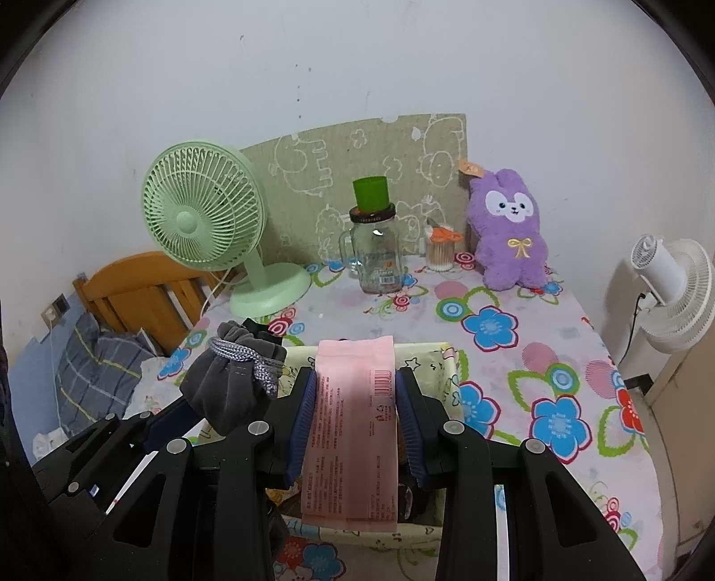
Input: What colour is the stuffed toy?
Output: Purple
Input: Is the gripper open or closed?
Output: Partly open, around a pink packet
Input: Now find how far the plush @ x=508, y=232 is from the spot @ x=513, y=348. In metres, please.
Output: approximately 0.192 m
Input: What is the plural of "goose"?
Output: Geese
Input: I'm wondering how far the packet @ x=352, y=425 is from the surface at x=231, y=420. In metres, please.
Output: approximately 0.060 m
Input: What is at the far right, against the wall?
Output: A white fan
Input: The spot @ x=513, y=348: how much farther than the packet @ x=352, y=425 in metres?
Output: approximately 0.203 m
